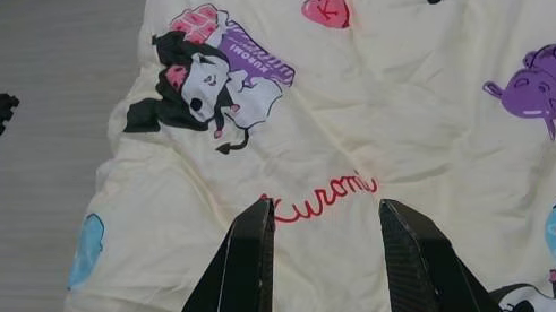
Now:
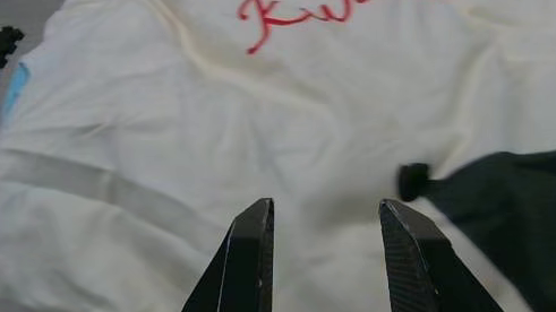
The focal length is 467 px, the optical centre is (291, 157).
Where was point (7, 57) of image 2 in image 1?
[5, 123]
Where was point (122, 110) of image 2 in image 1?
[188, 273]
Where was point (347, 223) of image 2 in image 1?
out of view
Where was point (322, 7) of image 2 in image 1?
[305, 203]
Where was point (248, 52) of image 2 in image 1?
hidden
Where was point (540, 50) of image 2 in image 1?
hidden
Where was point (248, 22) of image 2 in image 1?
hidden
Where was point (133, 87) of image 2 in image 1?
[191, 255]
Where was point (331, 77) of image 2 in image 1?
[313, 261]
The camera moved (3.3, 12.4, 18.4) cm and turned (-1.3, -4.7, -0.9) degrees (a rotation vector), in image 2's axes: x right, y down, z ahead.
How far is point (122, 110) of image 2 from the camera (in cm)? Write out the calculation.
Same point in image 1: (188, 273)
Lens distortion: small
With the camera's turn undone = (188, 273) rotated by (1.3, 4.7, 0.9) degrees = (226, 259)
Shift in y = 259 - 110 = 149 px
Pixels from centre = 259 - 157 = 102 px
Depth = (focal length · move down - pixels from centre · move ahead) / shift = (467 · 12.4 - 102 · 18.4) / 149 = (5790.8 - 1876.8) / 149 = 3914 / 149 = 26.3 cm
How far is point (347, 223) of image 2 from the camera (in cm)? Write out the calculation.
Same point in image 1: out of view, so can't triangulate
Depth by eye ≈ 18.5 cm
